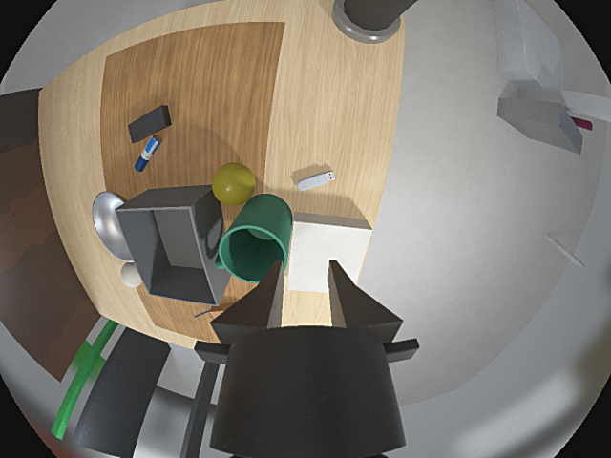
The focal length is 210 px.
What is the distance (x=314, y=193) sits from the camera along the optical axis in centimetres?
29.2

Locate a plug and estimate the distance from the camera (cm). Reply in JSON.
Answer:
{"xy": [315, 180], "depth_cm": 27.4}

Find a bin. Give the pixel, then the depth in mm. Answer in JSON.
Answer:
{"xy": [175, 242], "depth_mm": 327}

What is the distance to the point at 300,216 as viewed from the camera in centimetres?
29.2

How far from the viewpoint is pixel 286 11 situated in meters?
0.169

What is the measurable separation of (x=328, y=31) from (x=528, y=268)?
2.655 m

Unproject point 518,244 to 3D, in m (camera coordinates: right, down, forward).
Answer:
(1.835, 0.135, 1.137)

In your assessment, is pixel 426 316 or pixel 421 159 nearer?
pixel 421 159

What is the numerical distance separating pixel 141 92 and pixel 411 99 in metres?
0.998

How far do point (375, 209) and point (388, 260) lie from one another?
96.5cm

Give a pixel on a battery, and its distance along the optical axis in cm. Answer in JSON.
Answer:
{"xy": [148, 153], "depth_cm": 23.9}

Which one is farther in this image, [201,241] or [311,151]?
[311,151]

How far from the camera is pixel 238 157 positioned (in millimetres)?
266

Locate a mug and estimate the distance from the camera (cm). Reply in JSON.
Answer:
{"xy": [255, 245], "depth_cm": 30.0}

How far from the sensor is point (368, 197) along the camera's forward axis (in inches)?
11.61

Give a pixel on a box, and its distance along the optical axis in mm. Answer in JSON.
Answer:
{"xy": [325, 245], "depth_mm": 293}

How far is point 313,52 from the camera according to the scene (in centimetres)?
20.0

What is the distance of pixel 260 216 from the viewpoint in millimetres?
224

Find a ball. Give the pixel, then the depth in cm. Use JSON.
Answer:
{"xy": [233, 183], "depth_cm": 22.9}

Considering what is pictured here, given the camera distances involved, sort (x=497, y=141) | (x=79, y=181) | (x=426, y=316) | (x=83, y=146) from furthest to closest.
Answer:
1. (x=426, y=316)
2. (x=497, y=141)
3. (x=79, y=181)
4. (x=83, y=146)

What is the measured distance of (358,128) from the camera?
0.249m

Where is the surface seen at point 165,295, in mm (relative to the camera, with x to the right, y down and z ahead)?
(-231, 109, 282)

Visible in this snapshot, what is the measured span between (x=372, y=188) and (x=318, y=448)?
11.66 inches
